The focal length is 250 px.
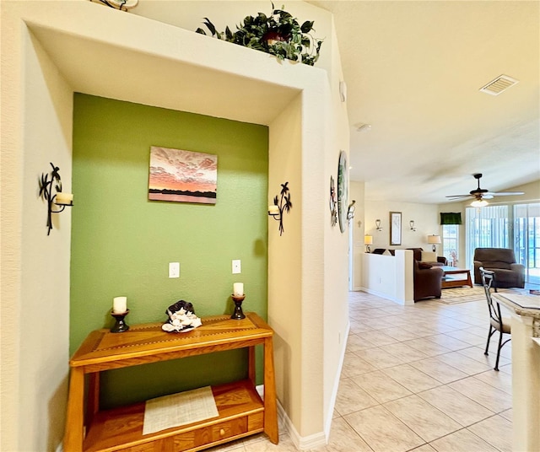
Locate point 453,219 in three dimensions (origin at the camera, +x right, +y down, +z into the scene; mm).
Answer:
(6749, -233, 9156)

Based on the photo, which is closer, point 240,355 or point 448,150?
point 240,355

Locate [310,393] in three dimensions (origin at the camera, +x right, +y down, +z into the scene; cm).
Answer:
(27, 109, 162)

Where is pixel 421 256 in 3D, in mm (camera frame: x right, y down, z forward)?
(4175, 849, 6863)

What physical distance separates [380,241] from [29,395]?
28.8ft

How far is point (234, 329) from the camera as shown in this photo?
1702mm

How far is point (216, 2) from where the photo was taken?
1.65m

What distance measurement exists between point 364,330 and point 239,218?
2.81 meters

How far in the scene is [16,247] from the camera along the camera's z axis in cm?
111

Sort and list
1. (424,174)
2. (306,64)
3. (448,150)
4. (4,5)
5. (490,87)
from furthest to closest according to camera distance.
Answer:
(424,174) > (448,150) > (490,87) > (306,64) > (4,5)

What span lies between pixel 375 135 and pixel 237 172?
2.85 meters

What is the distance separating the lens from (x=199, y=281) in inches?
77.7

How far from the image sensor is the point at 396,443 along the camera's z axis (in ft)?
5.50

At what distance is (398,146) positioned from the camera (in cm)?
439

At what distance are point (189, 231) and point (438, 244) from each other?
10.1 metres

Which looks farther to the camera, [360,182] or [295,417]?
[360,182]

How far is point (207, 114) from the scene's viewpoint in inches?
78.0

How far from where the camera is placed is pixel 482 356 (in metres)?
2.92

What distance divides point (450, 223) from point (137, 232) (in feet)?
34.9

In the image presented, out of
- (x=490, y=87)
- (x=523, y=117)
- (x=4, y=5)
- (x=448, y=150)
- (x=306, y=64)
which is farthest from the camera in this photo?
(x=448, y=150)

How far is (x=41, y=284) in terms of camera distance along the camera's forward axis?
4.23ft

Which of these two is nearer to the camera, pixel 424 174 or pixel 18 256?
pixel 18 256

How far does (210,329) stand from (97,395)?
851mm
